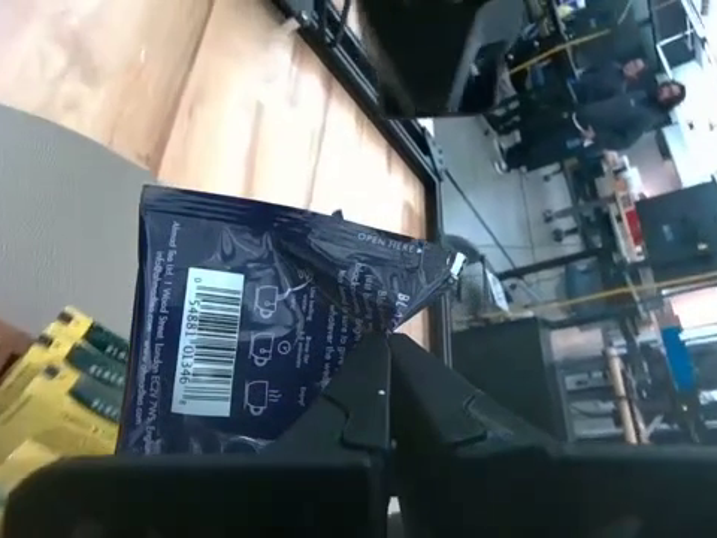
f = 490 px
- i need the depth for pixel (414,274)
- 11.8 centimetres from the camera.
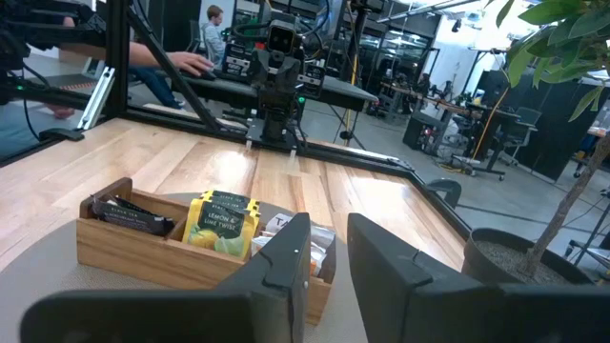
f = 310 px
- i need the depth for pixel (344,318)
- 31.6 centimetres from the camera.
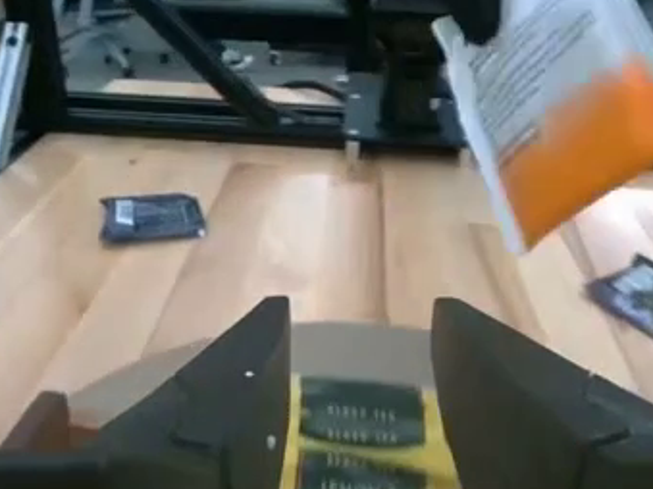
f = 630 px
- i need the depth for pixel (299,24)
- 91.3 centimetres from the camera.
